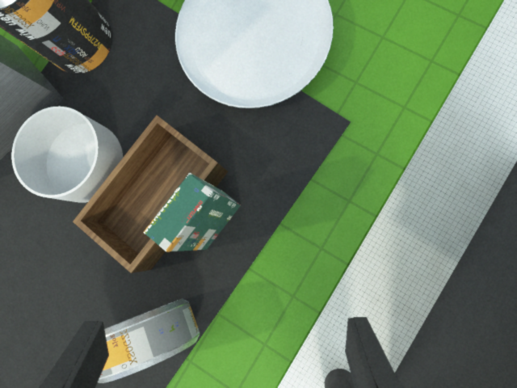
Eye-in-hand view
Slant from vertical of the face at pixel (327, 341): 90 degrees
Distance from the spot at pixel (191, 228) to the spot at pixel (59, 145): 0.20 m
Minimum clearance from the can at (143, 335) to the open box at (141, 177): 0.03 m
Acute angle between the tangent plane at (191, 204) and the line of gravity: 90 degrees
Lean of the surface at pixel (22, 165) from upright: 0 degrees
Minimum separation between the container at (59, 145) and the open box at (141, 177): 0.01 m
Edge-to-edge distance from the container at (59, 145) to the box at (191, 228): 0.09 m
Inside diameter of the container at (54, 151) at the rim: 0.07 m
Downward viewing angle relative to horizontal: 80 degrees
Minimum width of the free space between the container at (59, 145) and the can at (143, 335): 0.11 m
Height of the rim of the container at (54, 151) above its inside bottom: 0.04 m
